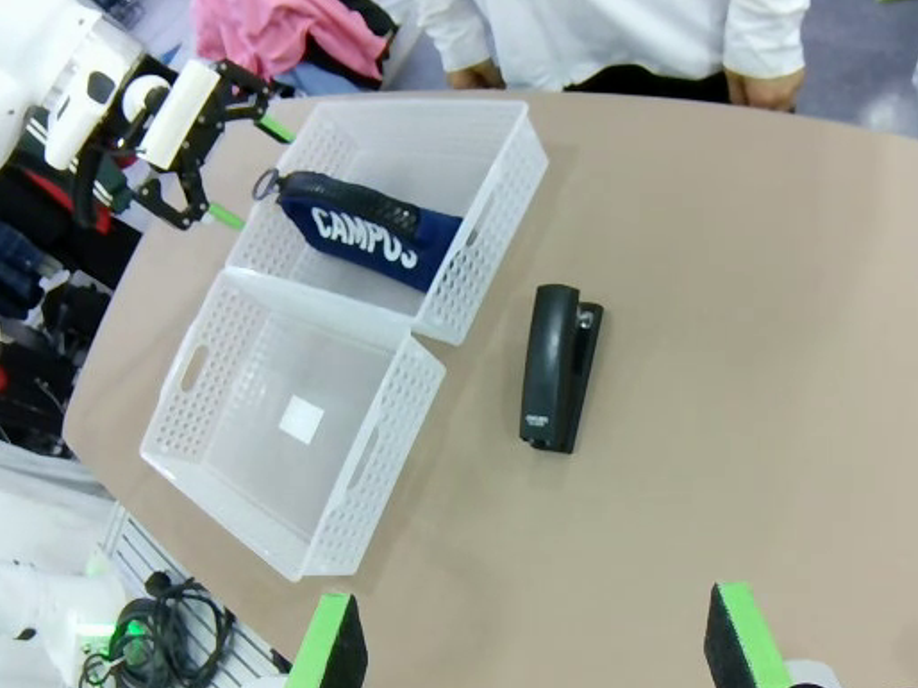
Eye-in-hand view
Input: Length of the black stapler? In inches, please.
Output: 4.5 inches
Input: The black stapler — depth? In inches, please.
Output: 17.7 inches
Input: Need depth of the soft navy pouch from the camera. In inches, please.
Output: 20.7 inches
